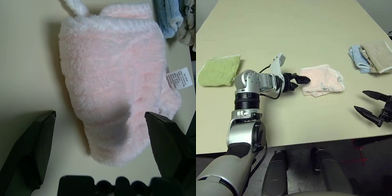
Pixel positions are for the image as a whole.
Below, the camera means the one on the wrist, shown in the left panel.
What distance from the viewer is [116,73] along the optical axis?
0.135 metres

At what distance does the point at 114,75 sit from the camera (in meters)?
0.133

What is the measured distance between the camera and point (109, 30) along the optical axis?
0.125m

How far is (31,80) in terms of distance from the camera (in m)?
0.113

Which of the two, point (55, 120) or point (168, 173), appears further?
point (55, 120)

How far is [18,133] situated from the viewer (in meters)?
0.107

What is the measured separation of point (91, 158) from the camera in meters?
0.165

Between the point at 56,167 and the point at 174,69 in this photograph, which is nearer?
the point at 56,167

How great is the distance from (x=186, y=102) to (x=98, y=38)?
0.476 metres

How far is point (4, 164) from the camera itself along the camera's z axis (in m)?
0.066

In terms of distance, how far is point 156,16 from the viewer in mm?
333

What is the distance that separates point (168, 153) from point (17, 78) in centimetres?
10.3

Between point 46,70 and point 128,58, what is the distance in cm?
7.2

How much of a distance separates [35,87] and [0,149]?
0.154 ft

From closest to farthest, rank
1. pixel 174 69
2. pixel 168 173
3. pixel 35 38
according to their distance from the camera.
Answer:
pixel 168 173
pixel 35 38
pixel 174 69

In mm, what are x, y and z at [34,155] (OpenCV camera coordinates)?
(-31, 28, 75)

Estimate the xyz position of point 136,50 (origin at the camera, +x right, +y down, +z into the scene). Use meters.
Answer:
(0.035, -0.044, 0.152)

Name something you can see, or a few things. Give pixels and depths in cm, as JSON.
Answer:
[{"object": "towel", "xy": [113, 81], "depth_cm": 13.3}]
